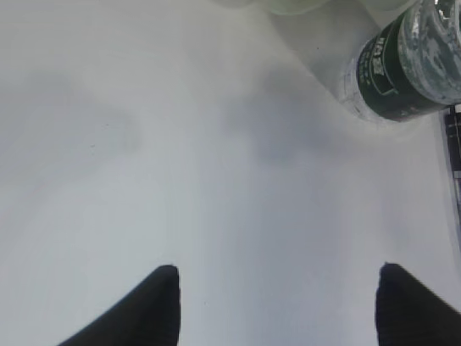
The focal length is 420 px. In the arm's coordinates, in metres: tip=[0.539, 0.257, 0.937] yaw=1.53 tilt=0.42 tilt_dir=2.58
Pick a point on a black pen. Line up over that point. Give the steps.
Black pen: at (456, 124)
Spot straight below the gripper: (222, 231)
Offset right in the image ≈ 0.169 m
Offset up in the image ≈ 0.077 m
Image right, in the arm's axes = (cos(yaw), sin(yaw)) = (cos(1.53), sin(1.53)) = (0.041, 0.999)
Image up, in the arm's axes = (-sin(yaw), cos(yaw)) = (-0.999, 0.041)
Move = offset right * image right + offset up * image up = 0.169 * (0.041, 0.999) + 0.077 * (-0.999, 0.041) = (-0.070, 0.172) m
Goal = tip + move = (0.539, 0.257) + (-0.070, 0.172) = (0.469, 0.429) m
Distance to move = sqrt((-0.070)^2 + 0.172^2) = 0.186 m
Lined up before the move (within 0.02 m)? 0.186 >= 0.02, so no
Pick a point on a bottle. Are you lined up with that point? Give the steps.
Bottle: at (454, 49)
Spot straight below the gripper: (222, 231)
Offset right in the image ≈ 0.083 m
Offset up in the image ≈ 0.088 m
Image right, in the arm's axes = (cos(yaw), sin(yaw)) = (cos(1.53), sin(1.53)) = (0.041, 0.999)
Image up, in the arm's axes = (-sin(yaw), cos(yaw)) = (-0.999, 0.041)
Move = offset right * image right + offset up * image up = 0.083 * (0.041, 0.999) + 0.088 * (-0.999, 0.041) = (-0.085, 0.087) m
Goal = tip + move = (0.539, 0.257) + (-0.085, 0.087) = (0.454, 0.344) m
Distance to move = sqrt((-0.085)^2 + 0.087^2) = 0.122 m
Lined up (within 0.02 m)? 0.122 >= 0.02, so no
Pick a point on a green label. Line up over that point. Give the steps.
Green label: at (386, 90)
Spot straight below the gripper: (222, 231)
Offset right in the image ≈ 0.083 m
Offset up in the image ≈ 0.084 m
Image right, in the arm's axes = (cos(yaw), sin(yaw)) = (cos(1.53), sin(1.53)) = (0.041, 0.999)
Image up, in the arm's axes = (-sin(yaw), cos(yaw)) = (-0.999, 0.041)
Move = offset right * image right + offset up * image up = 0.083 * (0.041, 0.999) + 0.084 * (-0.999, 0.041) = (-0.081, 0.086) m
Goal = tip + move = (0.539, 0.257) + (-0.081, 0.086) = (0.458, 0.343) m
Distance to move = sqrt((-0.081)^2 + 0.086^2) = 0.118 m
Lined up before the move (within 0.02 m)? 0.118 >= 0.02, so no
